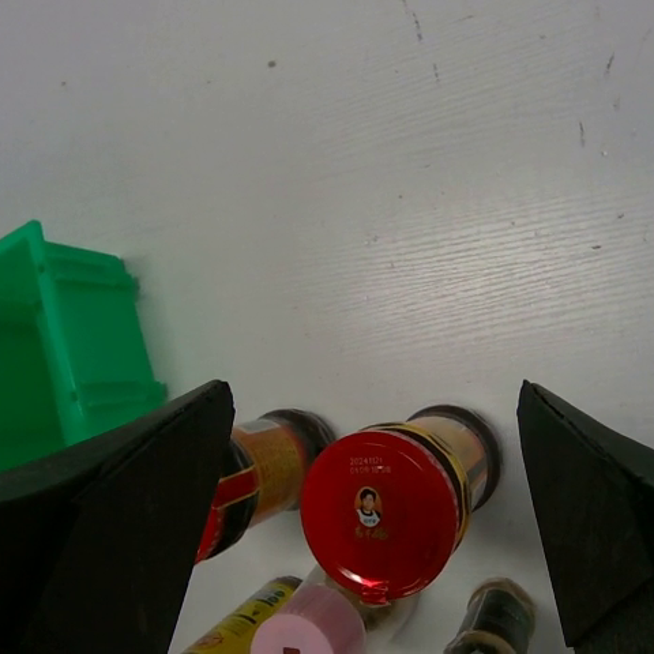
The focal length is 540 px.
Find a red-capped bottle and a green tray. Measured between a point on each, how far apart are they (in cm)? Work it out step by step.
Red-capped bottle: pixel (391, 493), depth ≈ 20.5 cm
Green tray: pixel (34, 401), depth ≈ 42.3 cm
Gap in the image plane ≈ 28.8 cm
Depth gap = 42.3 − 20.5 = 21.8 cm
Distance = √(gap in the image plane² + depth gap²) = √(28.8² + 21.8²) = 36.1 cm
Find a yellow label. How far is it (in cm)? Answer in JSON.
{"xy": [243, 626], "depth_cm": 30.1}
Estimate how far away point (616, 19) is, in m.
0.312
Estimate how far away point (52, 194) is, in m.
0.456
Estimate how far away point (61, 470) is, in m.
0.084
